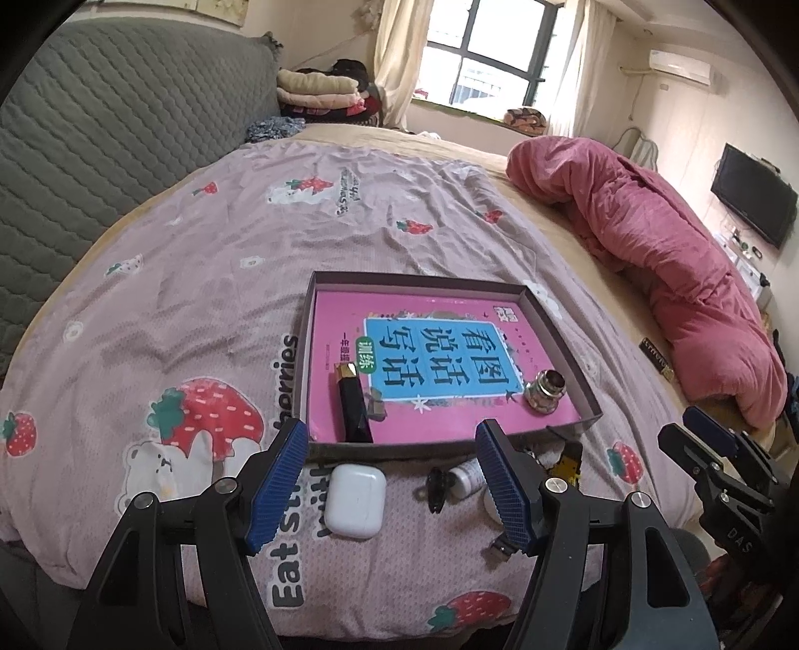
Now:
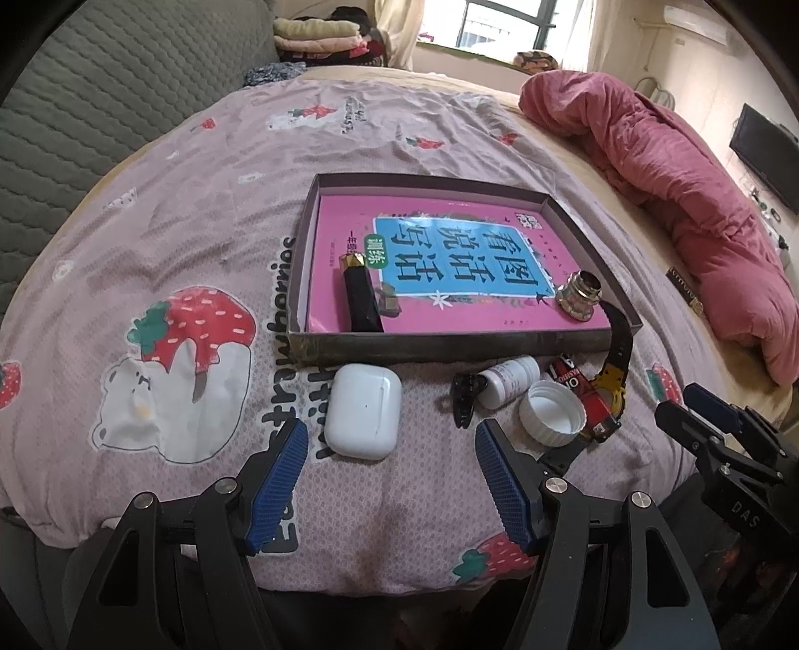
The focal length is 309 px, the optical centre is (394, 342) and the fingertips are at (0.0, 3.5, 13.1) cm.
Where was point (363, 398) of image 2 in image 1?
[355, 492]
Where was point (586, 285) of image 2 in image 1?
[551, 384]
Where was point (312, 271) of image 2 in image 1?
[310, 375]
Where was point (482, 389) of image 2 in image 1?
[451, 484]
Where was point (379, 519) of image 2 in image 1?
[368, 583]
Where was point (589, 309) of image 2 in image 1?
[553, 403]
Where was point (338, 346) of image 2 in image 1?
[335, 450]
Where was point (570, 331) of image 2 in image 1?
[530, 431]
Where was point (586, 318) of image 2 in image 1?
[550, 411]
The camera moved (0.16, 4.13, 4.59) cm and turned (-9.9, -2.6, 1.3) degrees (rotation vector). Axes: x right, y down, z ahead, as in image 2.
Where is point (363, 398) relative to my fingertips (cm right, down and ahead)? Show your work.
In image 1: (355, 492)
Lens distortion: too large to triangulate
Estimated depth ≈ 18.3 cm
Right of the camera = (x − centre x) × depth / focal length = (363 − 394) × 18.3 / 309 = -1.8 cm
Down from the camera = (y − centre y) × depth / focal length = (398 − 342) × 18.3 / 309 = 3.3 cm
From the fingertips = (right, down, depth) − fingertips = (-1.8, 3.3, 18.3) − (0.0, 3.5, 13.1) = (-1.8, -0.2, 5.2) cm
Is that point where the fingertips would close? no
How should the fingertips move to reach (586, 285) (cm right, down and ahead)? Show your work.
In image 1: (551, 384)
Lens distortion: too large to triangulate
Estimated depth ≈ 23.3 cm
Right of the camera ≈ 17.1 cm
Down from the camera ≈ -5.1 cm
From the fingertips = (right, down, depth) − fingertips = (17.1, -5.1, 23.3) − (0.0, 3.5, 13.1) = (17.1, -8.6, 10.2) cm
Is that point where the fingertips would close? no
